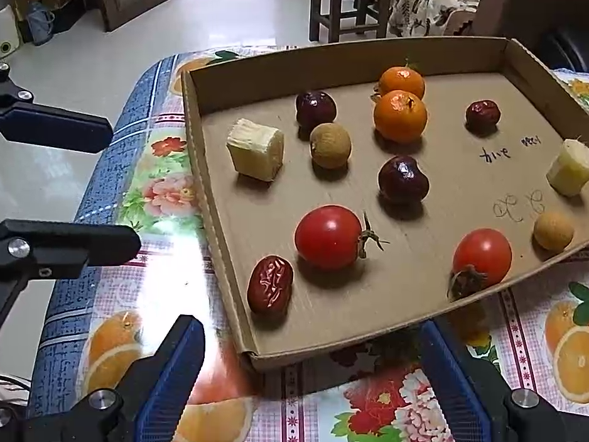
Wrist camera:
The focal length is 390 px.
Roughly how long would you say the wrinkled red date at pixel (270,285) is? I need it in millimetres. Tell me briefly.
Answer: Lengthwise, the wrinkled red date at pixel (270,285) comes in at around 33 millimetres.
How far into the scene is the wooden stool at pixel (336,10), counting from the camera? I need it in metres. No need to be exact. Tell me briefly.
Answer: From the lens, the wooden stool at pixel (336,10) is about 1.66 metres away.
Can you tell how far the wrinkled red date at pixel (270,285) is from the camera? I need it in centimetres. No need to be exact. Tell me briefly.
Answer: In camera coordinates, the wrinkled red date at pixel (270,285) has a depth of 18 centimetres.
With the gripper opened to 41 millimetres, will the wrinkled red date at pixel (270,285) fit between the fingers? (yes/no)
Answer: Yes.
